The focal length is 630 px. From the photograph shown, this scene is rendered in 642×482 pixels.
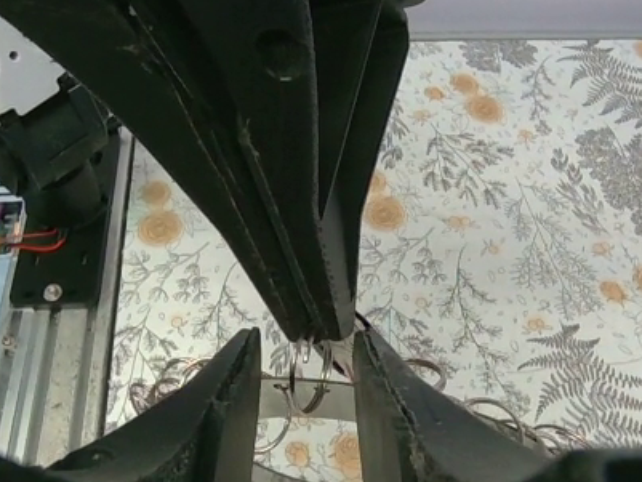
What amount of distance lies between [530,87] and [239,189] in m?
0.633

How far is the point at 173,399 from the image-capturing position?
0.099 metres

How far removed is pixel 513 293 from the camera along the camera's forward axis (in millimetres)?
535

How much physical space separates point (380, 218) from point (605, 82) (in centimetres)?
32.7

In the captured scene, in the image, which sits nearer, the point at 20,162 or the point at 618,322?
the point at 20,162

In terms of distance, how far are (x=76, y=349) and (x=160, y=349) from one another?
0.067 meters

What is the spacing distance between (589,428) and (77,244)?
1.439ft

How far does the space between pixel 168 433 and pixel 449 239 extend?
0.499 metres

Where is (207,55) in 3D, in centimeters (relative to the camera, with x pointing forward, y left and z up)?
(10.3, 1.9, 3.0)

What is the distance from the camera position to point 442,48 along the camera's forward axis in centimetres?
71.8

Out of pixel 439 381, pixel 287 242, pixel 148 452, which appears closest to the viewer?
pixel 148 452

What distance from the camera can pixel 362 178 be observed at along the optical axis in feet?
0.510

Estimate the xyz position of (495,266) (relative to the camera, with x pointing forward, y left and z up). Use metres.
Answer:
(0.551, -0.153, -0.023)

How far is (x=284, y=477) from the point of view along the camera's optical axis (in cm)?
43.7

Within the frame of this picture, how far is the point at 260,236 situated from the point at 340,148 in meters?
0.025

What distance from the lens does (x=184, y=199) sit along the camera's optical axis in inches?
22.66

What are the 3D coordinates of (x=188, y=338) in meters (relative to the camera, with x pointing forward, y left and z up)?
(0.496, 0.106, -0.078)

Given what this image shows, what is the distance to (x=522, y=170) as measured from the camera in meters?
0.617

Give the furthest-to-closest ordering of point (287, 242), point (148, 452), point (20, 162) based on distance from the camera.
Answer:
point (20, 162) > point (287, 242) > point (148, 452)

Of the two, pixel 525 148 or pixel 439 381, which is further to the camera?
pixel 525 148

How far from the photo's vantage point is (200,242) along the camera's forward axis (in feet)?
1.804

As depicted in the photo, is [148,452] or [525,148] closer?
[148,452]

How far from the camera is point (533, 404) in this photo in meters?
0.479
